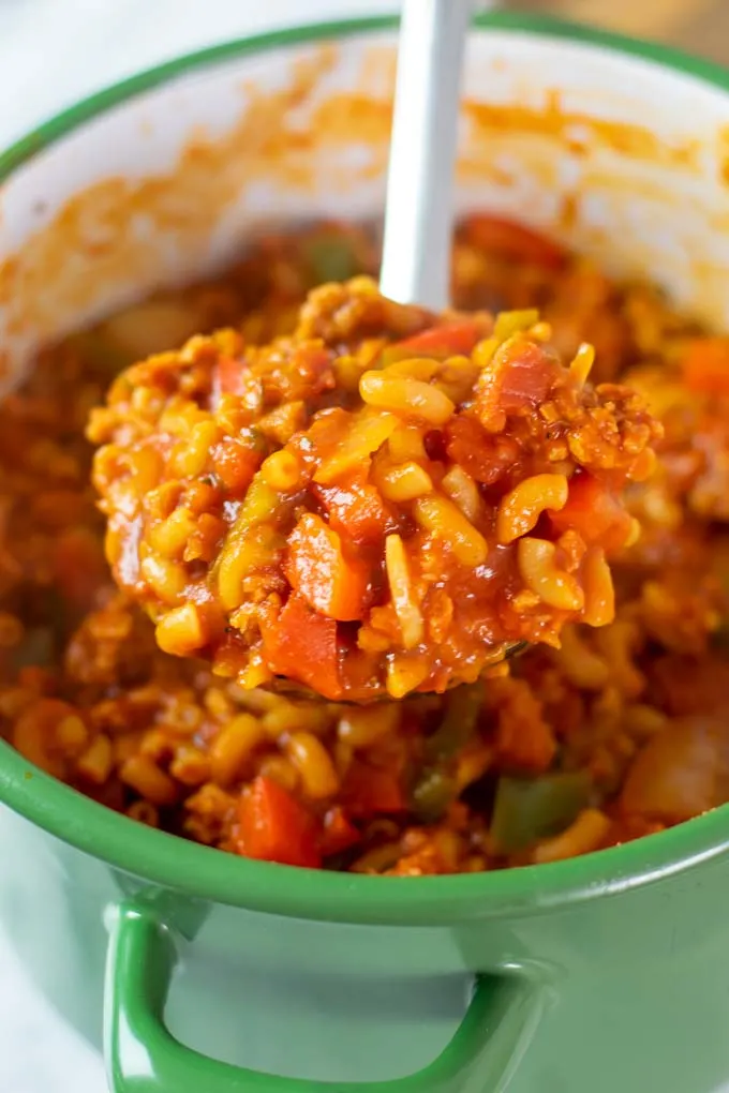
I'd like to know the distance between the point at 576,748 and the diced red tomato @ 326,570. -> 8.9 centimetres
What's farther from the viewpoint: the point at 504,692 or the point at 417,530? -> the point at 504,692
From where this photo was taken, how far away is the diced red tomato @ 326,570? -> 31.0 centimetres
